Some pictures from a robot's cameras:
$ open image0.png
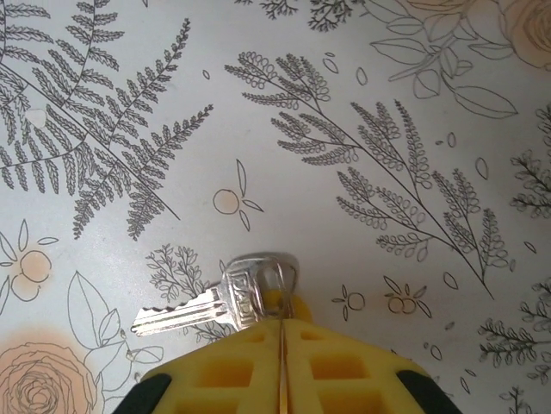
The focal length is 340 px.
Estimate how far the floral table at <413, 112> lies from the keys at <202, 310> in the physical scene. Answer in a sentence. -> The distance is about 9.2 centimetres.
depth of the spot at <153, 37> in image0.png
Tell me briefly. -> Around 10.7 centimetres.
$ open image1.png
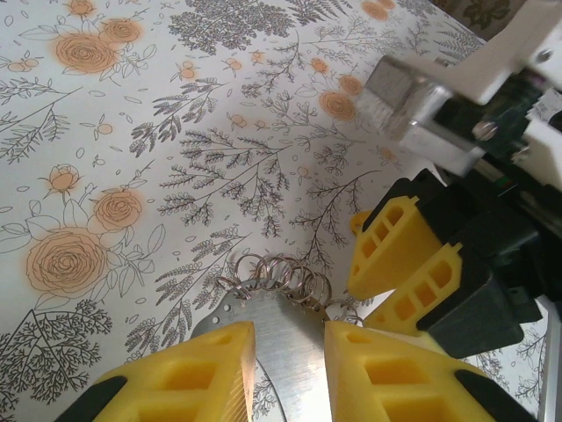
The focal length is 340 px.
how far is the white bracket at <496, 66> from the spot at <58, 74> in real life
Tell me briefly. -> Just about 27.9 centimetres.
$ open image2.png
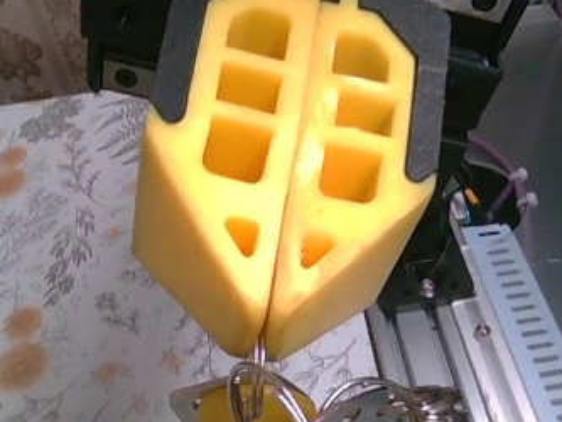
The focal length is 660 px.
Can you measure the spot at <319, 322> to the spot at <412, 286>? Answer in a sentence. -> It's about 38.9 centimetres.
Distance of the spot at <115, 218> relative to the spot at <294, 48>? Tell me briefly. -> About 49.3 centimetres.
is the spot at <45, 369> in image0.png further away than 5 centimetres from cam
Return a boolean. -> true
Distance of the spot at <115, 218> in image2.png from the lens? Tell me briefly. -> Depth: 58.6 centimetres.
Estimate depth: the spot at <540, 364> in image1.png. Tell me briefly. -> Estimated at 26.2 centimetres.
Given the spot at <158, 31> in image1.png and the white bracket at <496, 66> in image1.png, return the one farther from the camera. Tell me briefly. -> Looks like the spot at <158, 31> in image1.png.
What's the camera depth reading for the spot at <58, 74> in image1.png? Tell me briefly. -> Depth: 24.9 centimetres.
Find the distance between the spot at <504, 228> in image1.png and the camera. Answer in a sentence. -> Its depth is about 13.1 centimetres.
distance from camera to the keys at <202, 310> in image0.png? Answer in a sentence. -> The keys at <202, 310> in image0.png sits about 10.9 centimetres away.
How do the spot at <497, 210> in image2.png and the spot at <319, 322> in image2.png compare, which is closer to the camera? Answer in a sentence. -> The spot at <319, 322> in image2.png is the nearer one.
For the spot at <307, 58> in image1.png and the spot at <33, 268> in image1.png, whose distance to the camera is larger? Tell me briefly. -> Farther: the spot at <307, 58> in image1.png
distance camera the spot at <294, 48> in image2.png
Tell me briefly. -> 11.7 centimetres.
